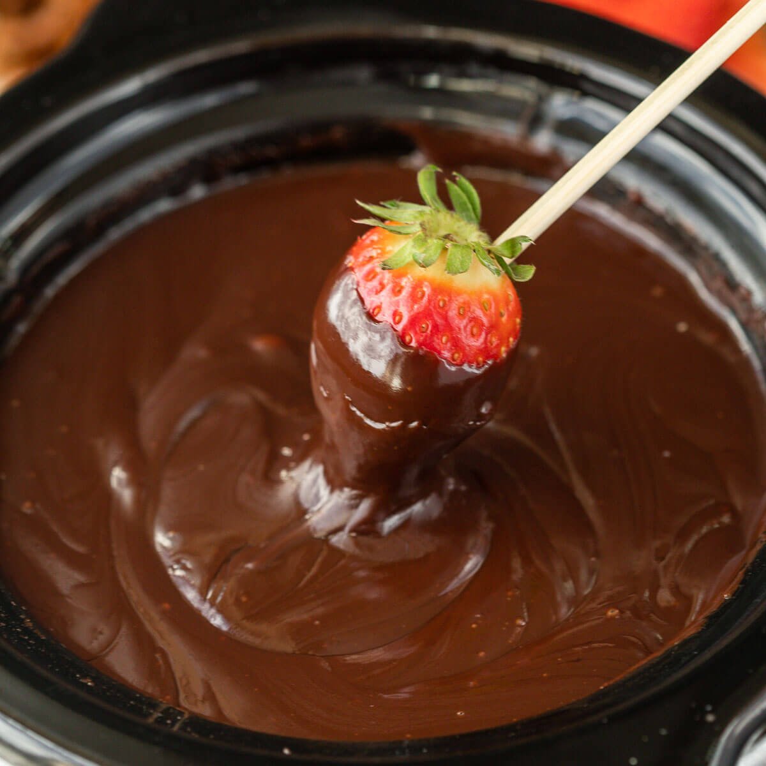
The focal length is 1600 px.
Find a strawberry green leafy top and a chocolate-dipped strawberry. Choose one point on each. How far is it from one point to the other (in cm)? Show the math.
Strawberry green leafy top: pixel (445, 230), depth ~ 25.8 cm
Chocolate-dipped strawberry: pixel (414, 337), depth ~ 26.0 cm
Difference in the image plane ~ 1.8 cm
Depth difference = 26.0 - 25.8 = 0.2 cm
Total distance = sqrt(difference in the image plane**2 + depth difference**2) = sqrt(1.8**2 + 0.2**2) = 1.8 cm
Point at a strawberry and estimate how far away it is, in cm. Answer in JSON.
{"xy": [440, 275], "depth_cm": 25.6}
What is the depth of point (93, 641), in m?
0.28
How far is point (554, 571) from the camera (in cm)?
29.3
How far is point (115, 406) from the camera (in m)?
0.32
